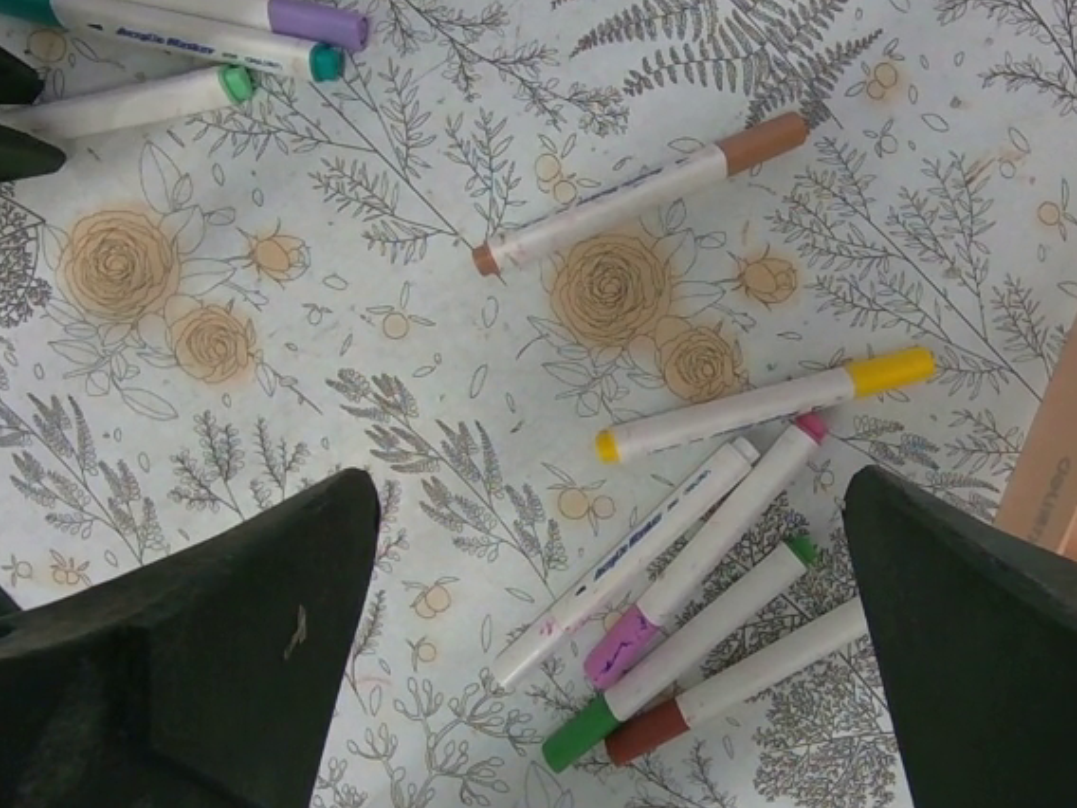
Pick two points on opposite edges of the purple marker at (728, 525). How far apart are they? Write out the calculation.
Actual size ≈ 12.3 cm
Edge pixels: (592, 681), (821, 420)
Apparent size = sqrt((821 - 592)^2 + (681 - 420)^2) = 347 px
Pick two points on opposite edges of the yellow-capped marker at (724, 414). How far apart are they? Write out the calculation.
Actual size ≈ 12.4 cm
Edge pixels: (596, 449), (933, 359)
Apparent size = sqrt((933 - 596)^2 + (449 - 359)^2) = 349 px
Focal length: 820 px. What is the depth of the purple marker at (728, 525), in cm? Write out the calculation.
Distance = focal length * actual size / apparent size = 820 * 12.3 / 347 = 29.1 cm
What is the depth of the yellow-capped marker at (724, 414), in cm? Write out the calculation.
Distance = focal length * actual size / apparent size = 820 * 12.4 / 349 = 29.1 cm
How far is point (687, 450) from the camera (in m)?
0.298
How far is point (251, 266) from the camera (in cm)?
28.6
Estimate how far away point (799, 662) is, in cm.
29.3
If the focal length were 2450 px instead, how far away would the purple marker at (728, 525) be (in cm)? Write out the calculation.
Distance = focal length * actual size / apparent size = 2450 * 12.3 / 347 = 86.8 cm
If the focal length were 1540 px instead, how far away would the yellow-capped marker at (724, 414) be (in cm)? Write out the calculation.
Distance = focal length * actual size / apparent size = 1540 * 12.4 / 349 = 54.7 cm
